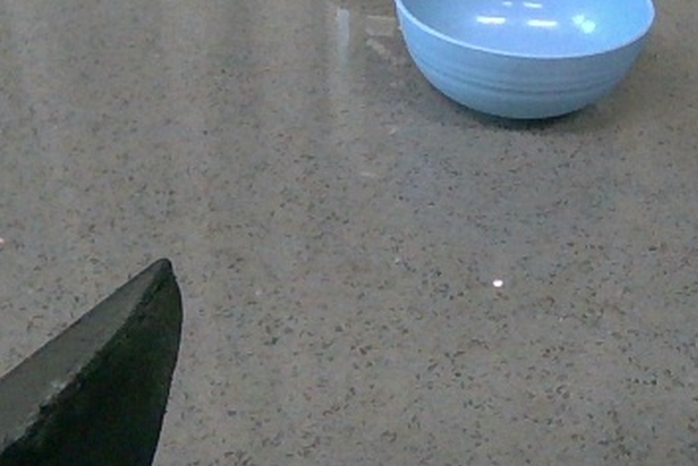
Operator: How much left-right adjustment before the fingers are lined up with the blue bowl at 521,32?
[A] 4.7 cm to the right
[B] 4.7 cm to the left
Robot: [A]
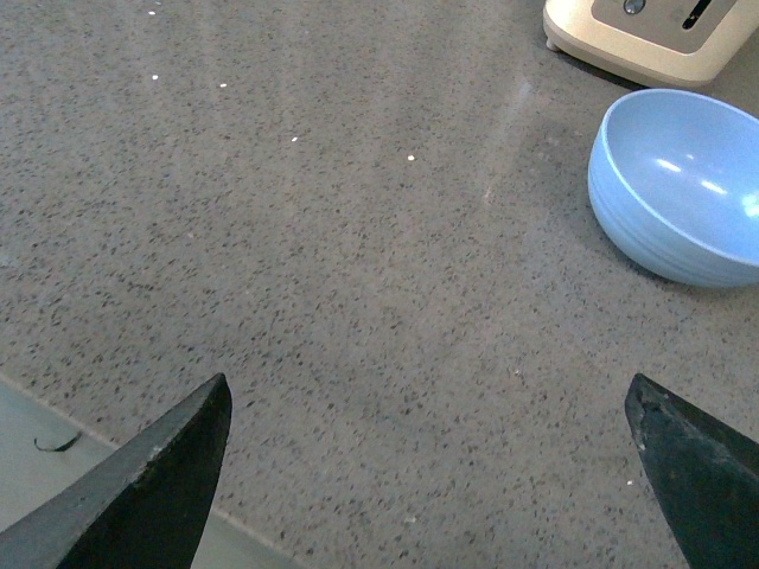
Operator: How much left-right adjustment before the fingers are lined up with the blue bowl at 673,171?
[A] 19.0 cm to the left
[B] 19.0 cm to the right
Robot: [B]
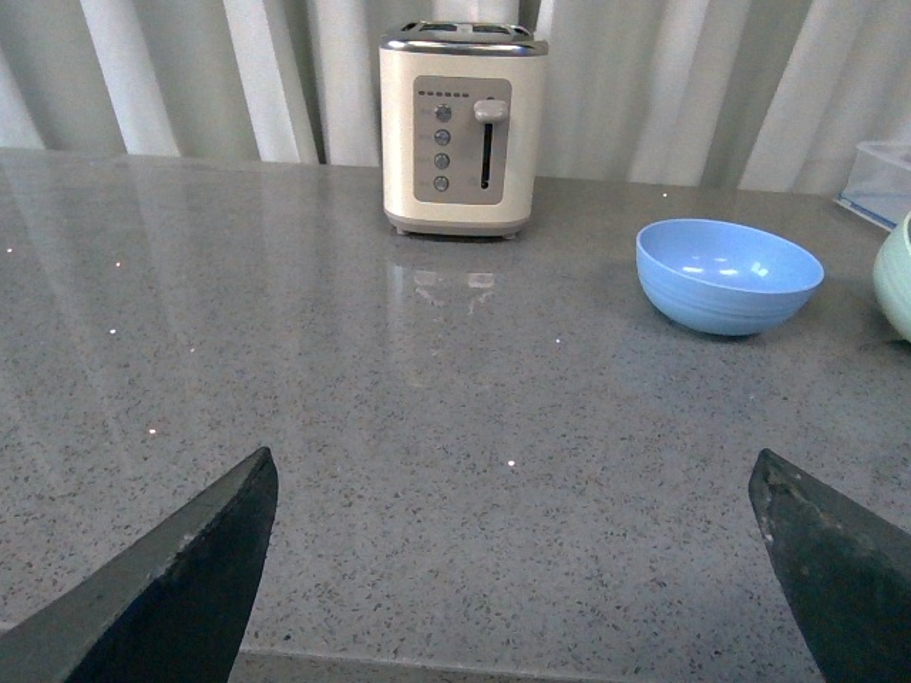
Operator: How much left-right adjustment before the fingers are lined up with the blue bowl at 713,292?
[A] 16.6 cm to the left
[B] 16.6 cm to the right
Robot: [B]
